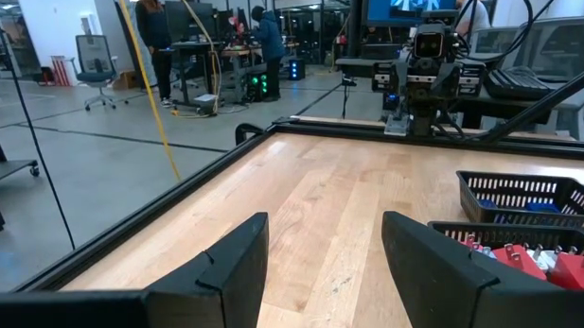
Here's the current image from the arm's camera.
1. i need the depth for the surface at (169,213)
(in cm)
46.4 centimeters.
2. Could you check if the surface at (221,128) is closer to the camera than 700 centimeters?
Yep.
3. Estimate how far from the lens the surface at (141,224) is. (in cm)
42.8 centimeters.
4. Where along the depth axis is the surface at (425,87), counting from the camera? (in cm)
53.8 centimeters.
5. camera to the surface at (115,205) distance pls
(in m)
2.135 meters.
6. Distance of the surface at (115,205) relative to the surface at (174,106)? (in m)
2.845 meters.
